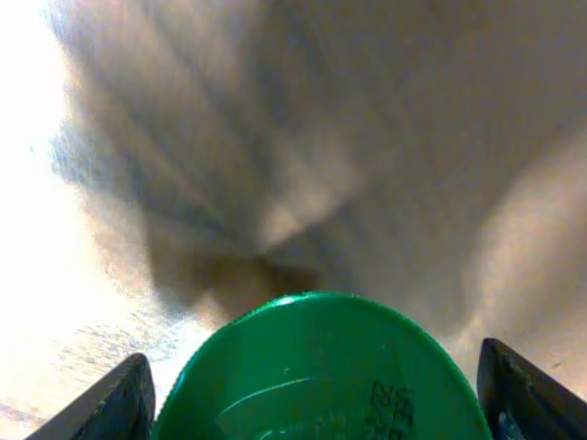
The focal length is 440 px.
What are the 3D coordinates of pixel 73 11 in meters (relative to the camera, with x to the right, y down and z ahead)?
(-0.032, -0.030, 0.064)

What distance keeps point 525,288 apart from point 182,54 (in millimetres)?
157

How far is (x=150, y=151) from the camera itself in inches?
3.22

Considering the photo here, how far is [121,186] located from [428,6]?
6.7 centimetres

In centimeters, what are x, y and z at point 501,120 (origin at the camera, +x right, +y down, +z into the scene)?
(5.1, -2.5, 10.6)

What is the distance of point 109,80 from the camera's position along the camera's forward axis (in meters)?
0.071

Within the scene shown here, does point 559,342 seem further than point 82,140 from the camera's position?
Yes

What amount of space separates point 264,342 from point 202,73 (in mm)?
51

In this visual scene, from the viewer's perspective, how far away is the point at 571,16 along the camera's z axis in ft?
0.305

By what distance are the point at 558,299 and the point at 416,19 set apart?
0.159 meters

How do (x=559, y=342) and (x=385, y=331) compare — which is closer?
(x=385, y=331)

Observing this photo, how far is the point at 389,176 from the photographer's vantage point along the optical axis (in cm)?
10.6

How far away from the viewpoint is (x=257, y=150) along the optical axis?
89 millimetres

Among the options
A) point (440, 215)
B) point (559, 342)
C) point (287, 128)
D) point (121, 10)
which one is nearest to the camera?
point (121, 10)

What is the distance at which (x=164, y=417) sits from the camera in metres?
0.079

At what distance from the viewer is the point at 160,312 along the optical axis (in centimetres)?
11.0

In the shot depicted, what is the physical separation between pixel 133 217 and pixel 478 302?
0.429 ft

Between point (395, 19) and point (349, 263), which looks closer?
point (395, 19)

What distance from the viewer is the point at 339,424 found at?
8.0 centimetres

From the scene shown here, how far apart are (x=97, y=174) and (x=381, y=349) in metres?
0.063

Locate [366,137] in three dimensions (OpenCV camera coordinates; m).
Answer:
(0.016, -0.018, 0.096)

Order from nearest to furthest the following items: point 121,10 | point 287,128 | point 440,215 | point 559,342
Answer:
point 121,10, point 287,128, point 440,215, point 559,342

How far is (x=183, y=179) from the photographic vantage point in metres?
0.088
